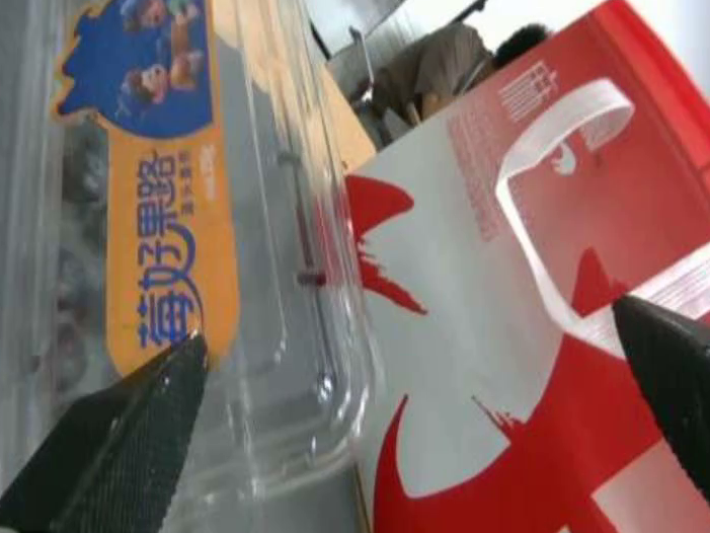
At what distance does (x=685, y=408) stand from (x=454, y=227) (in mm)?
278

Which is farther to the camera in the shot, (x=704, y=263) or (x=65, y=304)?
(x=704, y=263)

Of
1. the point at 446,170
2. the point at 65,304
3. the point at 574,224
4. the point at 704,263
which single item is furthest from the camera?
the point at 446,170

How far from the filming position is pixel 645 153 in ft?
0.992

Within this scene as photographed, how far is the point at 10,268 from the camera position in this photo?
179 millimetres

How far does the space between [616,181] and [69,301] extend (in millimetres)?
302

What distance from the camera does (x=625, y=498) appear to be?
27.5cm

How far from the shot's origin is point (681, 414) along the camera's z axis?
0.313 ft

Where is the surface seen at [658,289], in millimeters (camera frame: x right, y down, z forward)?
(156, 9, 249)

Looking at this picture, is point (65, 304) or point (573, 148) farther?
point (573, 148)

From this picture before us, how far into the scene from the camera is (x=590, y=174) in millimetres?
319

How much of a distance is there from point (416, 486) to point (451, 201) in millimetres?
159

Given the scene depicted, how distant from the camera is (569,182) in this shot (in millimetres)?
325

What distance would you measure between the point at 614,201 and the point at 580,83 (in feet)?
0.262

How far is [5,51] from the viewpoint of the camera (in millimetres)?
214

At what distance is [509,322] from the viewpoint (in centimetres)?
32.7

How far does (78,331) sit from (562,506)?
0.265 m

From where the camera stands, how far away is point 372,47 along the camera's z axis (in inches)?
78.93

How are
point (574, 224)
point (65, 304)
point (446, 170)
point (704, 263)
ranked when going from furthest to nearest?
point (446, 170)
point (574, 224)
point (704, 263)
point (65, 304)

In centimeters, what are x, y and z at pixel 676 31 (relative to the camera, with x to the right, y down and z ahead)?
(194.3, -106.5, 297.1)

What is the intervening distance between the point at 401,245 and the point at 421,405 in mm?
96

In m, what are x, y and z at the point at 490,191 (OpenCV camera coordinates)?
(0.099, -0.041, 0.361)

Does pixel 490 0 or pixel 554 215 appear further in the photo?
pixel 490 0
